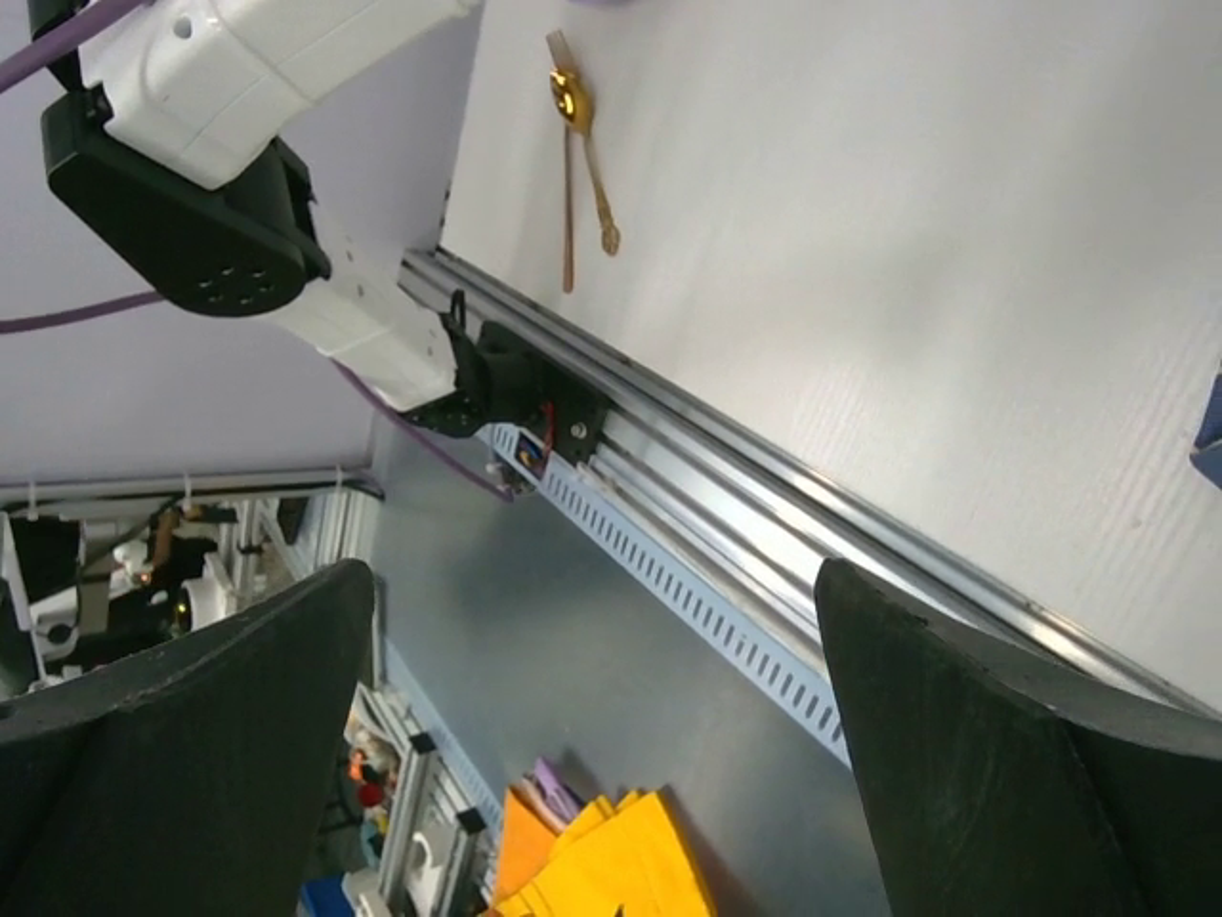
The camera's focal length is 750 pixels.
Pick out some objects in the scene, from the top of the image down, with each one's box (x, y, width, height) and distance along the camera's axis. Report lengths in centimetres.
1. gold spoon: [548, 31, 73, 225]; 61.1 cm
2. dark blue cloth: [1190, 374, 32, 113]; 31.6 cm
3. yellow cloth: [495, 787, 61, 115]; 68.3 cm
4. yellow cloth: [496, 793, 218, 124]; 59.5 cm

